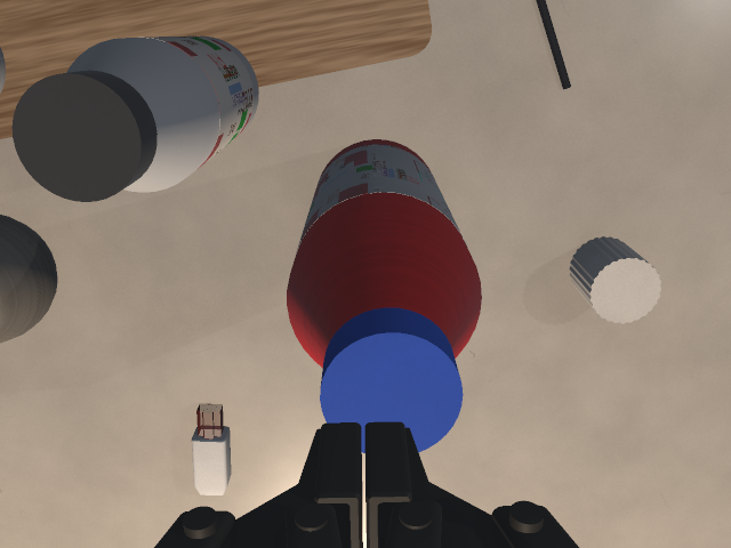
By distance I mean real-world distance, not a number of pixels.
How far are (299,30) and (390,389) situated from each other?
0.189m

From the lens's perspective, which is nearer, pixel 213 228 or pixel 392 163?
pixel 392 163

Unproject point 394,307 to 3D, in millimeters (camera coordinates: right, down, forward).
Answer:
(7, 8, 151)

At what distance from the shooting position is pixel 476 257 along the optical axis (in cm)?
31.1

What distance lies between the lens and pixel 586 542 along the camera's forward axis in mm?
368

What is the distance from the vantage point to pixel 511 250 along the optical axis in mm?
310

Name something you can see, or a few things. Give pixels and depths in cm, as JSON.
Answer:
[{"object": "plug", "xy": [211, 451], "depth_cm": 33.1}, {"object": "cap", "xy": [615, 280], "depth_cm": 28.2}, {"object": "bottle", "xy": [384, 277], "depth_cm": 15.8}]

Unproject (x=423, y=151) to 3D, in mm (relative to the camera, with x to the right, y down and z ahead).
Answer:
(26, -54, 294)

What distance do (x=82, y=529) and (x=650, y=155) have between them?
1.146 ft

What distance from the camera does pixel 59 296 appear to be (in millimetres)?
317

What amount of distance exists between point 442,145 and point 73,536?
29.0 cm

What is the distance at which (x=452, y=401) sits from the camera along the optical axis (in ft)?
0.456

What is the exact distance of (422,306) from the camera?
154mm

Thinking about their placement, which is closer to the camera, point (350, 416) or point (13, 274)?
point (350, 416)

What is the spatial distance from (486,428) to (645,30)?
0.661 ft

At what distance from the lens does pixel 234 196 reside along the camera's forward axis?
0.986 ft

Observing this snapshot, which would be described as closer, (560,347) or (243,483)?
(560,347)

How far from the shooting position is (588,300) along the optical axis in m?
0.290
